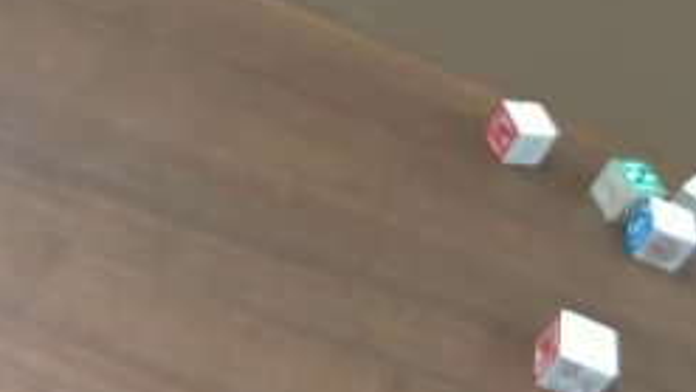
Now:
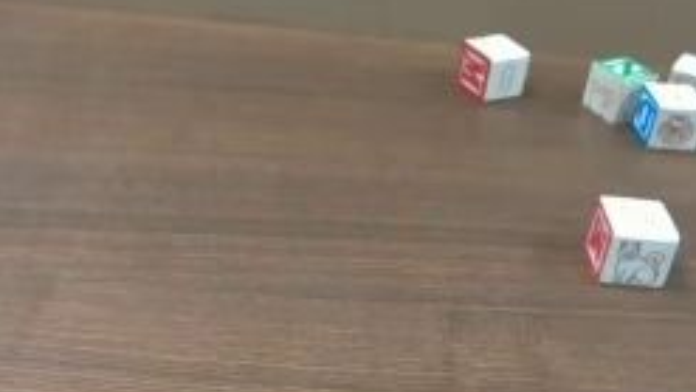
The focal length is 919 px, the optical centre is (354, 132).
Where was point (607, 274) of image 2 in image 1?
[544, 380]
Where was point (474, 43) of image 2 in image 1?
[509, 107]
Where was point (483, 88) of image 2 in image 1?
[504, 151]
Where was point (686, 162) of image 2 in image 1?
[661, 282]
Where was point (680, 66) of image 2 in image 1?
[690, 186]
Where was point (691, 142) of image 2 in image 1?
[673, 264]
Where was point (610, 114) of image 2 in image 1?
[610, 211]
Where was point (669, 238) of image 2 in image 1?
[607, 371]
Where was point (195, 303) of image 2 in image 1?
[182, 302]
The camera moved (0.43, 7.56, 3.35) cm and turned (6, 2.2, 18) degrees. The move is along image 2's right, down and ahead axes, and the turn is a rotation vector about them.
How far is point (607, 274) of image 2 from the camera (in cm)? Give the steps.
Match in image 1: (544, 380)
Lens distortion: small
With the camera's turn undone = (544, 380) rotated by (-6, -2.2, -18) degrees = (597, 414)
Shift in y = 414 − 274 = 140 px
Pixels from centre = 414 − 132 = 282 px
Depth = (focal length × move down − pixels from centre × move ahead) ÷ shift = (919 × 7.56 − 282 × 3.35) ÷ 140 = (6947.64 − 944.7) ÷ 140 = 6002.94 ÷ 140 = 42.9 cm
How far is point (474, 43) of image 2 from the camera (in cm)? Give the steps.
Match in image 1: (509, 107)
Lens distortion: small
With the camera's turn undone = (509, 107) rotated by (-6, -2.2, -18) degrees = (473, 161)
Shift in y = 161 − 43 = 118 px
Pixels from centre = 161 − 132 = 29 px
Depth = (focal length × move down − pixels from centre × move ahead) ÷ shift = (919 × 7.56 − 29 × 3.35) ÷ 118 = (6947.64 − 97.15) ÷ 118 = 6850.49 ÷ 118 = 58.1 cm
